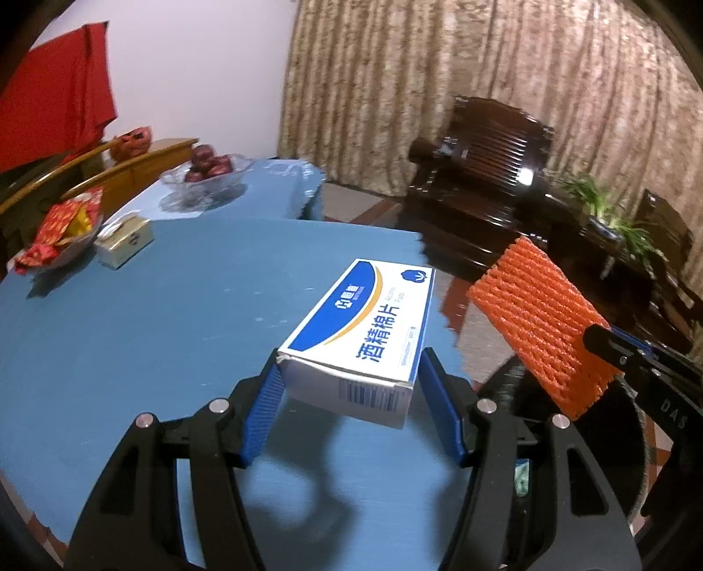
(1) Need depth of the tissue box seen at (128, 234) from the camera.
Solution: 15.1 inches.
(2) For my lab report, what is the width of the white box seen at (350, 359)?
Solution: 2.1 inches.
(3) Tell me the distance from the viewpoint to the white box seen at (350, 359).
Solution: 3.9 inches.
